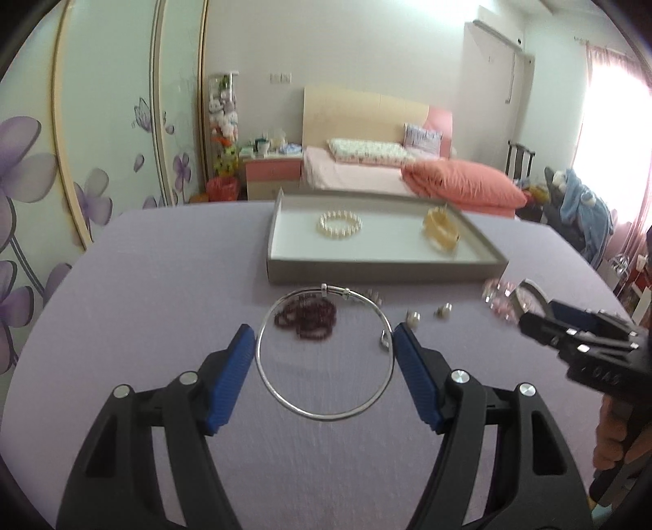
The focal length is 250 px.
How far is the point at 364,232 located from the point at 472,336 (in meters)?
0.22

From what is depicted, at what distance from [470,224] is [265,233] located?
0.34 meters

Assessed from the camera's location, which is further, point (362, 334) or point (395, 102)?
point (395, 102)

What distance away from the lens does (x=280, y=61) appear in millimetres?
1530

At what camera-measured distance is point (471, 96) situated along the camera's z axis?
72.87 inches

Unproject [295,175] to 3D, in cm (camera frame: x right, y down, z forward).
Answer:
(-23.3, -70.9, 185.4)

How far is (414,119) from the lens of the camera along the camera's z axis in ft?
6.36

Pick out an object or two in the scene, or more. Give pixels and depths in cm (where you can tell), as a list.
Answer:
- tabletop (162,285): 25.2 cm
- thin silver bangle (326,412)
- pearl bracelet (340,224)
- grey tray (382,273): 27.1 cm

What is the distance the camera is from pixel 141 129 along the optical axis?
85.9 centimetres

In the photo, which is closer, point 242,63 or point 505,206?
point 505,206

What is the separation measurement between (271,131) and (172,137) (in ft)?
3.02

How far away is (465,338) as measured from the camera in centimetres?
22.5

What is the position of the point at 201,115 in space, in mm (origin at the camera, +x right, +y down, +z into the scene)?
(-1025, -1249, 1623)

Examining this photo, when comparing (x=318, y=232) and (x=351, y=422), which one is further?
(x=318, y=232)

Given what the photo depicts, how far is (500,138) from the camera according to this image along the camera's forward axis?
216.8cm

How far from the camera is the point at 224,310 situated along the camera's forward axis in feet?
0.77

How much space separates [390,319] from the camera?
0.800ft

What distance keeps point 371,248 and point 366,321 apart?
129 mm
